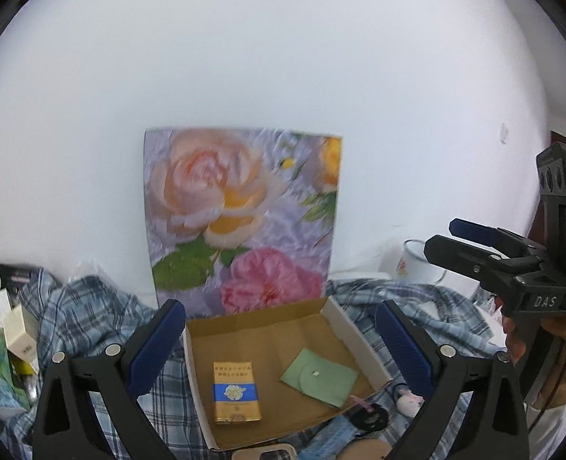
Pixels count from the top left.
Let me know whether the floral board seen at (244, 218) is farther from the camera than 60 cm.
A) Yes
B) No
B)
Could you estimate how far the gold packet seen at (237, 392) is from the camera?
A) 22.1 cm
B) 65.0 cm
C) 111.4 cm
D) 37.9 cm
A)
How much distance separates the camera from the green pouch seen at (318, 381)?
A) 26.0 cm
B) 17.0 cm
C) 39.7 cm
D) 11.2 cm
A)
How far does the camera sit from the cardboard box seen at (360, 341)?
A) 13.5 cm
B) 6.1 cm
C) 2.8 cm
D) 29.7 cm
D)
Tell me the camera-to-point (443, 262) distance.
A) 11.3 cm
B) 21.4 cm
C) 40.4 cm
A)
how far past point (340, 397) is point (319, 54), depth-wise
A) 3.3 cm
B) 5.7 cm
B)
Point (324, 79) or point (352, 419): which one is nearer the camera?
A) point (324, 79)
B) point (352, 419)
B)
